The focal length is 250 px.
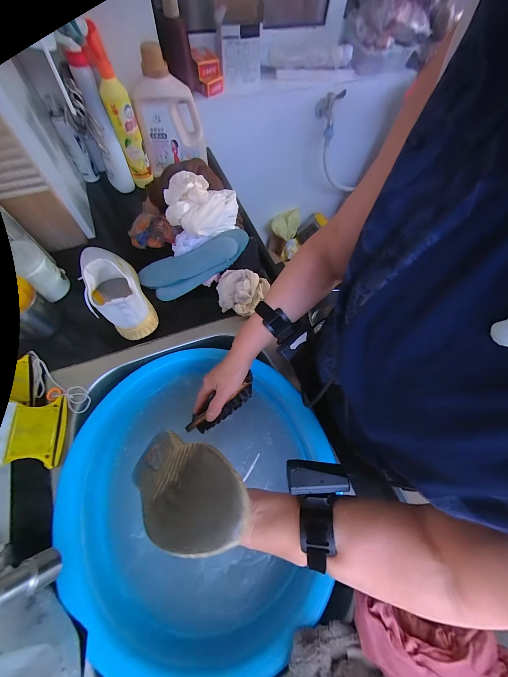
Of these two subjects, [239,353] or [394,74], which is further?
[394,74]

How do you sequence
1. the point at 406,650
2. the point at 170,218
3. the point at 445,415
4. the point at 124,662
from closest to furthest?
the point at 445,415 → the point at 406,650 → the point at 124,662 → the point at 170,218

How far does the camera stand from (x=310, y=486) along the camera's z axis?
0.930 feet

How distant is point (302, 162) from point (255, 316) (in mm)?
1022

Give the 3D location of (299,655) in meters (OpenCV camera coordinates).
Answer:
(0.056, 0.396, 0.306)

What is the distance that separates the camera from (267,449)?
1.601ft

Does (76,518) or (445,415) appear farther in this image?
(76,518)

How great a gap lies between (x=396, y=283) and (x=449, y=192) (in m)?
0.062

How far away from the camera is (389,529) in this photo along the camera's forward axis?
24.8 centimetres

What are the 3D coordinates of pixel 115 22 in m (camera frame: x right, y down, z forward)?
(-0.398, -0.909, 0.706)

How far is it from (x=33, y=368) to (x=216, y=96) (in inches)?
33.38

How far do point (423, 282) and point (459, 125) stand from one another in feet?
0.304

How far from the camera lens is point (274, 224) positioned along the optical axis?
106.8 centimetres

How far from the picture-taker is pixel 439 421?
0.173 meters

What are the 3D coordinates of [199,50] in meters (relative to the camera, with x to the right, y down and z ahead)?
(-0.149, -0.786, 0.669)

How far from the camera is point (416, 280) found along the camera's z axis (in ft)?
0.581

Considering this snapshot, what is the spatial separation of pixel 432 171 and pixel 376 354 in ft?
0.456

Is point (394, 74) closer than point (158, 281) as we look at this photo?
No

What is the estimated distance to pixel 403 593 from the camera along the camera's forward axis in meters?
0.225

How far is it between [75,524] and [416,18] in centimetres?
146.0

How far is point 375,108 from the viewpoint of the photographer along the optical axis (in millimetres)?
829

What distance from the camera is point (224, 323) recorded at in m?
0.544

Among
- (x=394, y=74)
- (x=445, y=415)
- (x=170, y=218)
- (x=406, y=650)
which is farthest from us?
(x=394, y=74)
